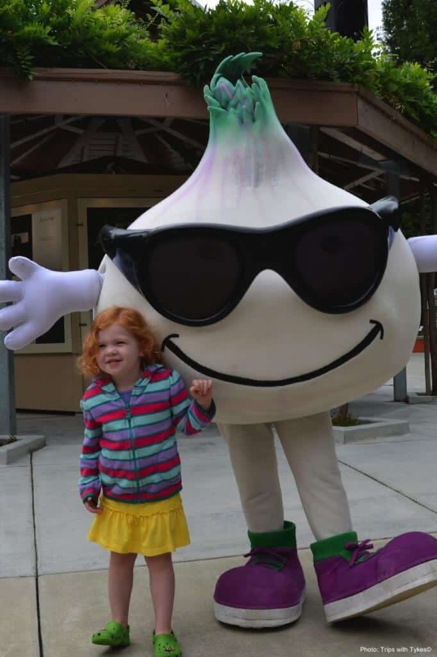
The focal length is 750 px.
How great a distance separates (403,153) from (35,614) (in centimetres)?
536

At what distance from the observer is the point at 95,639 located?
2.44m

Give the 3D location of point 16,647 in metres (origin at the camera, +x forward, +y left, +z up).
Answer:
(2.56, 0.69, -1.09)

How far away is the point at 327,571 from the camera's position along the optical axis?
2.56 m

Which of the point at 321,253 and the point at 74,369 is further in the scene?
the point at 74,369

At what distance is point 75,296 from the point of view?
248 centimetres

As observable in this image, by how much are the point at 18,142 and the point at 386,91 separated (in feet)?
11.9

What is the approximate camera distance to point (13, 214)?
8664 millimetres

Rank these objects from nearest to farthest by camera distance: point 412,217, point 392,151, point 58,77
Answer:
point 58,77, point 392,151, point 412,217

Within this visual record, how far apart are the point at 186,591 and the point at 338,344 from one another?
4.32 ft

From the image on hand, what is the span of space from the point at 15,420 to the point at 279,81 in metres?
3.43

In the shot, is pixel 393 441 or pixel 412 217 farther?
pixel 412 217

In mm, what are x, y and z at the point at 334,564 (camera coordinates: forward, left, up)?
(2559, -394, -804)

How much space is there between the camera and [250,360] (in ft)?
7.55

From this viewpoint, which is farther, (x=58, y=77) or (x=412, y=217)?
(x=412, y=217)

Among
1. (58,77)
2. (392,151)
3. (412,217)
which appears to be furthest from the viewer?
(412,217)

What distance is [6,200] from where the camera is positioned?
20.0ft

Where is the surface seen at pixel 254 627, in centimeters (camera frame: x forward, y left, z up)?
(259, -12, -103)

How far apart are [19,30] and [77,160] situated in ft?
10.9

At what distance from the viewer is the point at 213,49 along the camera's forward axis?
5301mm

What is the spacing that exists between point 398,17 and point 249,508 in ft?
72.0

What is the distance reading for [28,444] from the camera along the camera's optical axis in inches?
239

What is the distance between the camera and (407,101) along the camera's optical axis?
22.0 feet
